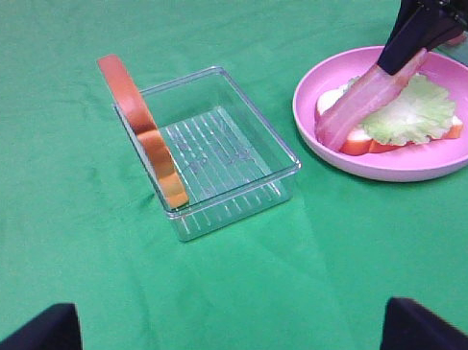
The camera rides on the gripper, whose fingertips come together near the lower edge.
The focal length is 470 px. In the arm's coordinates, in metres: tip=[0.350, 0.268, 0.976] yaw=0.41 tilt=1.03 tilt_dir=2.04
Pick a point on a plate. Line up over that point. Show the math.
Plate: at (431, 160)
Where the gripper would land: below the image
Error right in the image ≈ 0.185 m
Error up in the image ≈ 0.290 m
Image right, in the arm's axes = (cos(yaw), sin(yaw)) = (cos(0.41), sin(0.41)) = (0.917, 0.399)
Image up, in the arm's axes = (-sin(yaw), cos(yaw)) = (-0.399, 0.917)
Move = error right · image right + error up · image up = 0.185 · (0.917, 0.399) + 0.290 · (-0.399, 0.917) = (0.054, 0.340) m
New position = tip + move = (0.350, 0.268) + (0.054, 0.340) = (0.404, 0.608) m
Distance to move = √(0.054² + 0.340²) = 0.344 m
Already lined up (within 0.02 m)? 0.344 ≥ 0.02, so no
